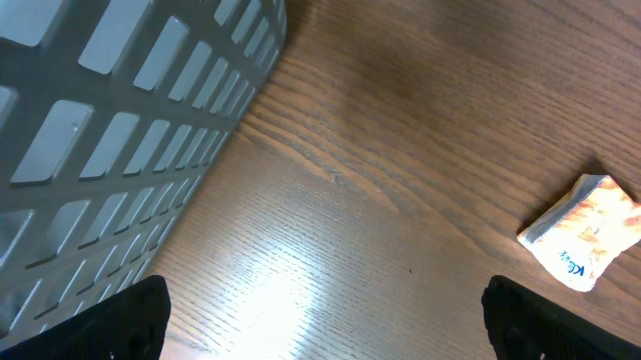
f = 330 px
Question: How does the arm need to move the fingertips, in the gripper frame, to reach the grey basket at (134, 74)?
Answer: left 5.9 cm, up 5.7 cm, forward 3.6 cm

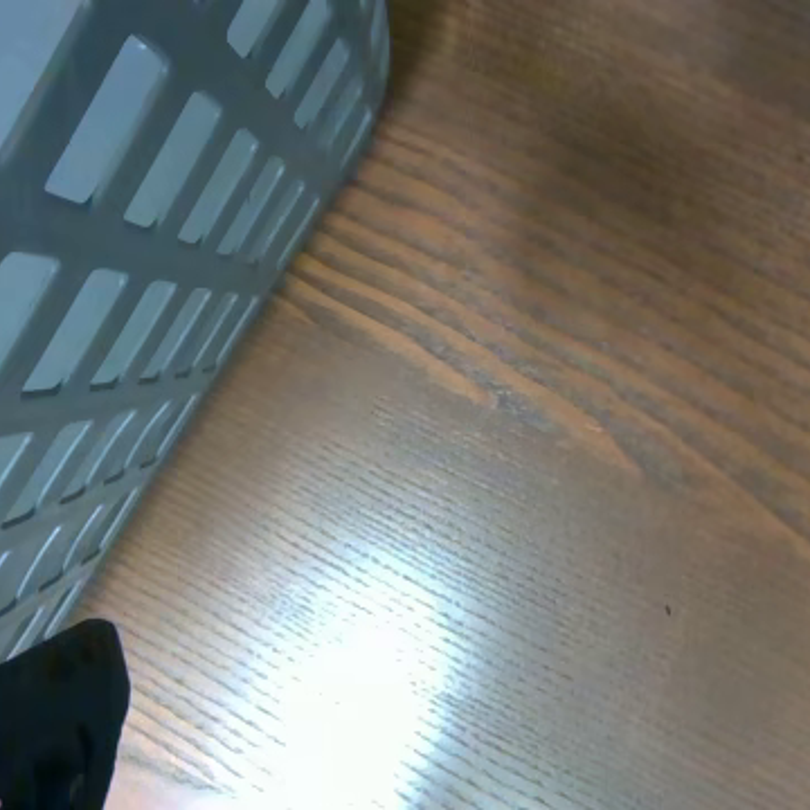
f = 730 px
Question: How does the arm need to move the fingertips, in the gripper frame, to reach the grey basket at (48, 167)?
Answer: left 6.0 cm, up 5.7 cm, forward 3.8 cm

